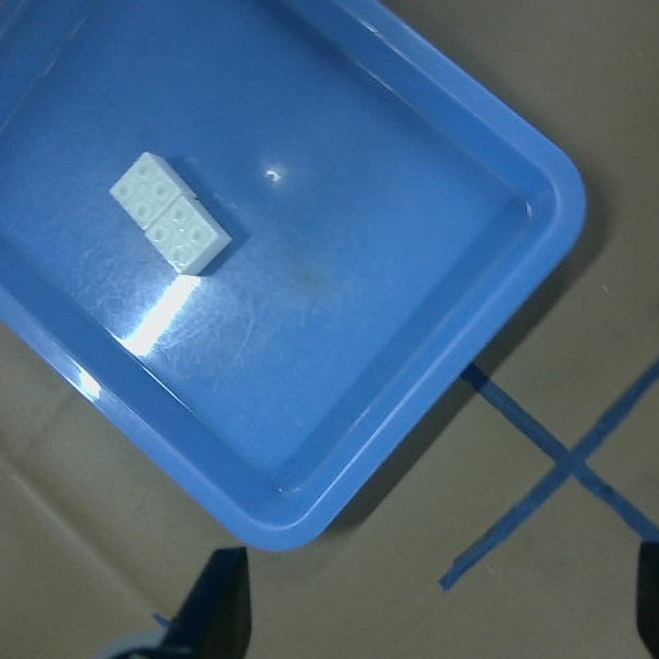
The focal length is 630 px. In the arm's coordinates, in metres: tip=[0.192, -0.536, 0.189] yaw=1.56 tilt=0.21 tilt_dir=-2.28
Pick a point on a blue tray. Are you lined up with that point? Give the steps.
Blue tray: pixel (394, 209)
Going straight down, the gripper lands at: (474, 449)
Offset right in the image ≈ -0.042 m
Offset up in the image ≈ 0.135 m
Image right, in the arm's axes = (cos(yaw), sin(yaw)) = (cos(1.56), sin(1.56)) = (0.011, 1.000)
Image up, in the arm's axes = (-sin(yaw), cos(yaw)) = (-1.000, 0.011)
Move = offset right × image right + offset up × image up = -0.042 × (0.011, 1.000) + 0.135 × (-1.000, 0.011) = (-0.135, -0.041) m
New position = tip + move = (0.192, -0.536) + (-0.135, -0.041) = (0.057, -0.577) m
Length of the move = √((-0.135)² + (-0.041)²) = 0.141 m
Lined up (within 0.02 m)? 0.141 ≥ 0.02, so no
